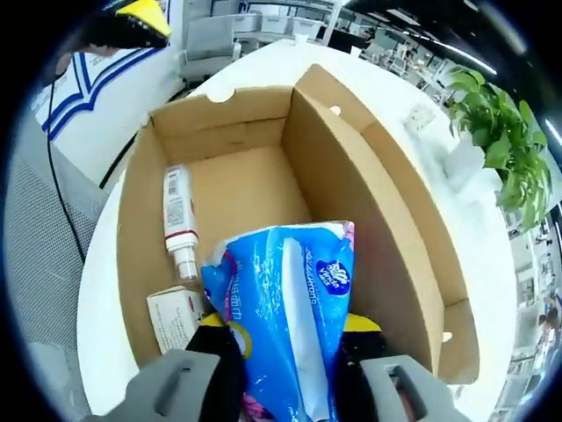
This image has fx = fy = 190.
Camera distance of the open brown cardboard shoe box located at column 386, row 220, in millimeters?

approximately 105 mm

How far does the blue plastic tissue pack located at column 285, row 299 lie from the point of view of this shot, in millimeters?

approximately 72 mm

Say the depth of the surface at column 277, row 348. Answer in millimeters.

approximately 61 mm

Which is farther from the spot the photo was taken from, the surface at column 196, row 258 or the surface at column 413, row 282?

the surface at column 196, row 258

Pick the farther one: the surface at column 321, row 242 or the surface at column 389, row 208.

the surface at column 389, row 208

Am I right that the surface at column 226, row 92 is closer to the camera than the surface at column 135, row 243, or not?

no

